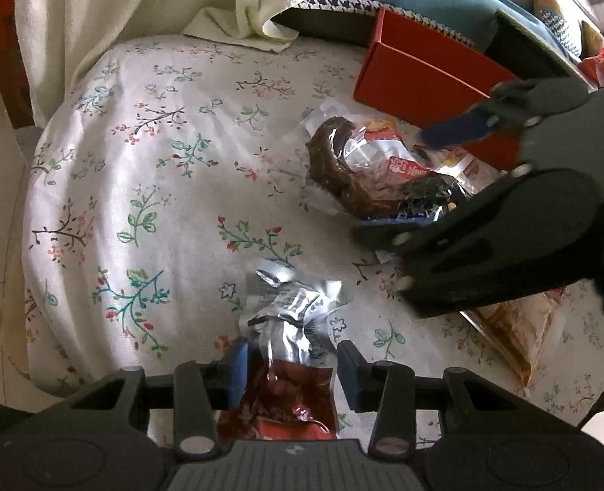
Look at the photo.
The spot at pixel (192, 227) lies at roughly 18.1 centimetres from the camera.
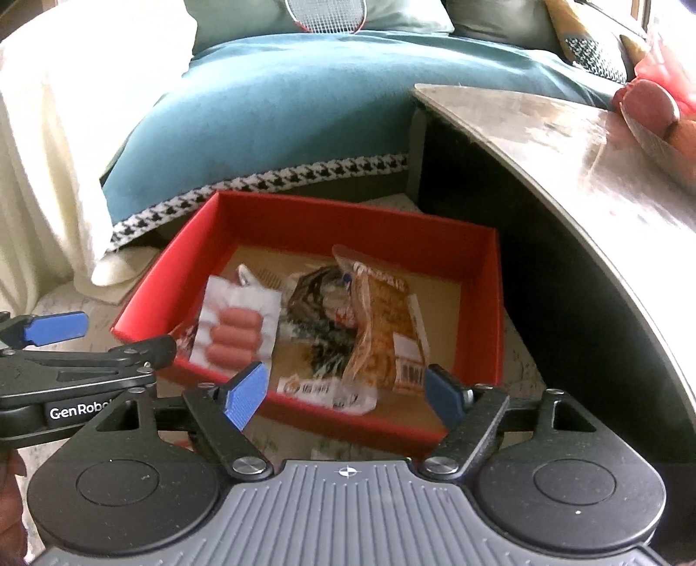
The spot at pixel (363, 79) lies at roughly 28.7 centimetres from the camera.
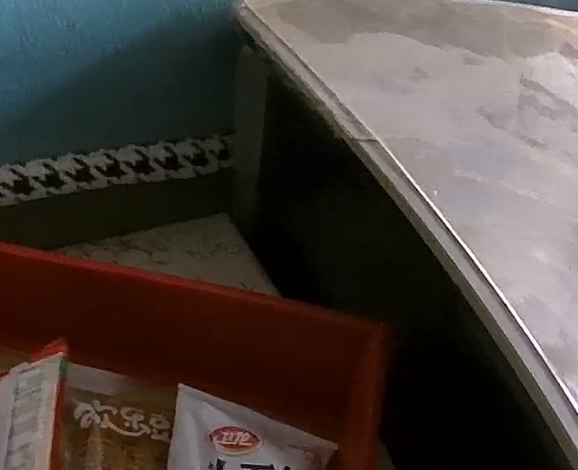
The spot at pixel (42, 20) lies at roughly 28.7 centimetres from the camera.
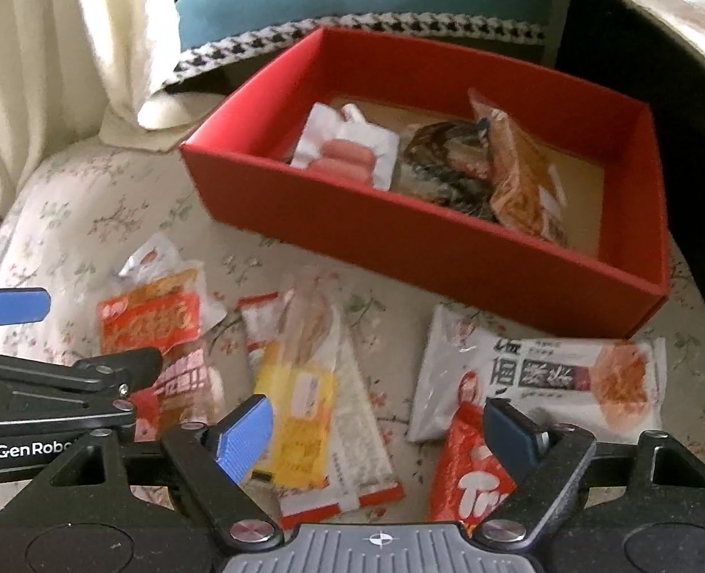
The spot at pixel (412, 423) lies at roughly 19.8 centimetres from the camera.
